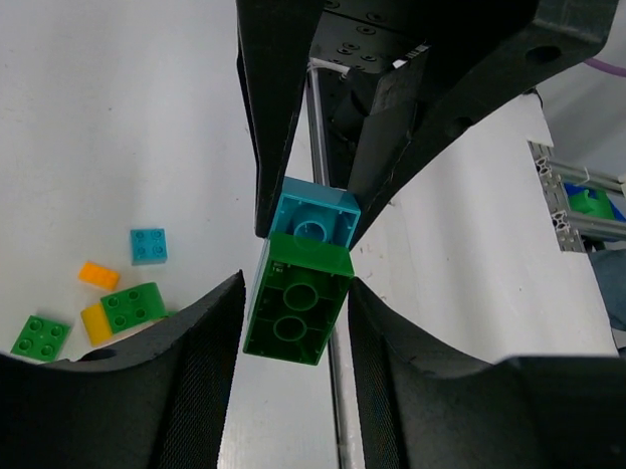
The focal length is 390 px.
What's the spatial distance between point (118, 282) and point (329, 326)? I need it in centimeters.
29.1 cm

How far off is point (315, 255) from whoever took this picture? I need it in centimeters.
14.4 cm

Estimate depth: point (329, 326). I need it in centimeters.
15.4 cm

